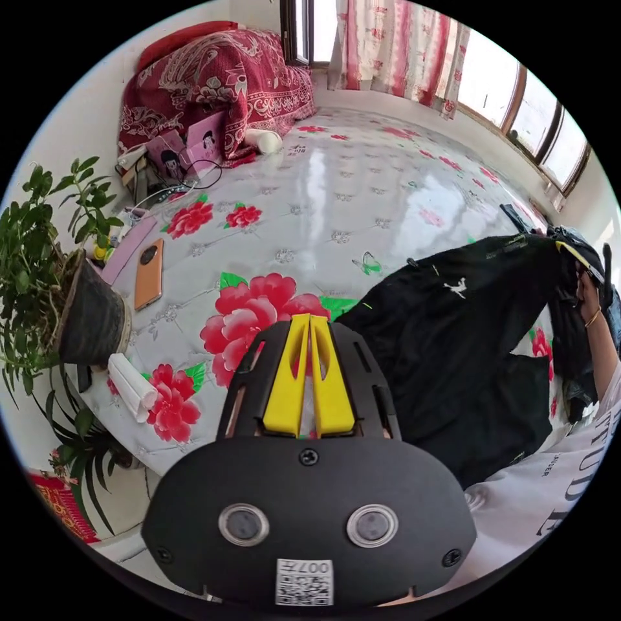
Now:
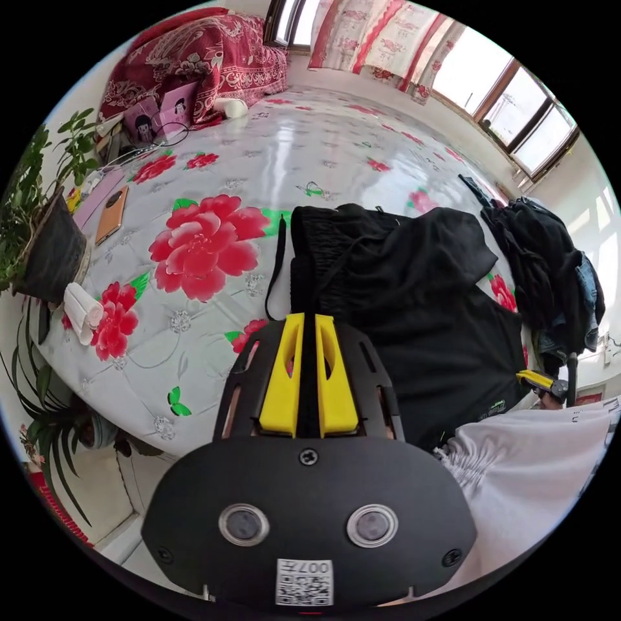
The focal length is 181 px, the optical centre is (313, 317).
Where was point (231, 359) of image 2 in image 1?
hidden
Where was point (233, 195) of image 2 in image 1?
[286, 275]
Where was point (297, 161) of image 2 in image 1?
[348, 221]
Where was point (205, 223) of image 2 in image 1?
[260, 313]
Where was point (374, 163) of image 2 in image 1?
[425, 212]
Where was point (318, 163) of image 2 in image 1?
[371, 223]
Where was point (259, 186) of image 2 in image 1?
[313, 262]
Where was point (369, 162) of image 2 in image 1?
[421, 212]
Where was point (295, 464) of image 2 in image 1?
on the gripper
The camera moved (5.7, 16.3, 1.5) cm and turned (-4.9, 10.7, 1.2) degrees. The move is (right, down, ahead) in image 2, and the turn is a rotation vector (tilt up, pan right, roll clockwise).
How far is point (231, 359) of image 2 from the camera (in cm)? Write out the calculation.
In image 1: hidden, so can't triangulate
Depth ≈ 25.8 cm
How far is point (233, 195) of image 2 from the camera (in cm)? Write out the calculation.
In image 1: (286, 275)
Lens distortion: too large to triangulate
Depth ≈ 34.4 cm
